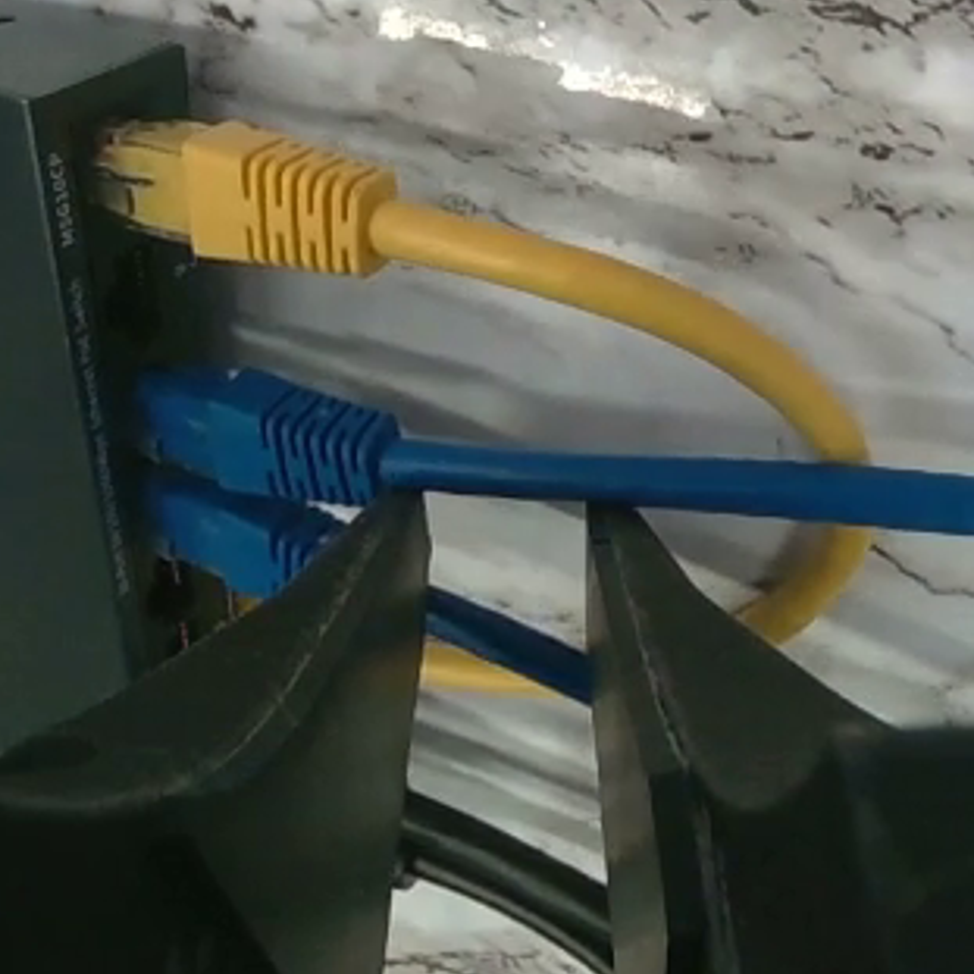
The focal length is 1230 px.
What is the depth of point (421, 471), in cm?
14.1
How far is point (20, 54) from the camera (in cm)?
13.9
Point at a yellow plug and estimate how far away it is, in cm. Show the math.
Position in the image: (248, 192)
Edges: (237, 262), (252, 128)
Size in the image = sqrt((252 - 237)**2 + (262 - 128)**2) = 135 px
Actual size ~ 1.5 cm
Depth = focal length * actual size / size in the image = 1230 * 1.5 / 135 = 13.7 cm
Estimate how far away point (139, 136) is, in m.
0.14
